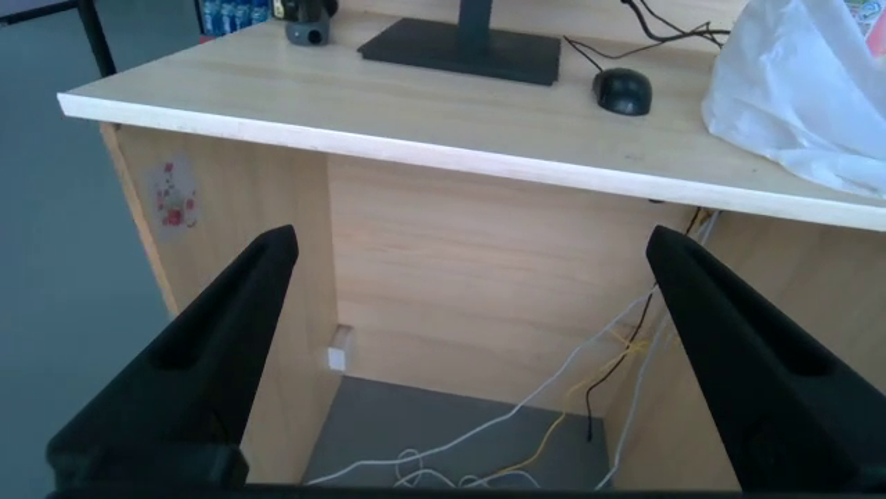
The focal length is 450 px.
[request] Seen from the camera, which is farther off, the monitor stand at 472,49 or the mouse at 623,88?
[reply] monitor stand
[request] Estimate the mouse at 623,88's real width, not how big it looks in the image. (in mm) Roughly is fine. Number only.
[reply] 51
[request] Compute the norm of the vector from the mouse at 623,88 to the monitor stand at 472,49. (in mm) Roughly is fine. Number only.
[reply] 188
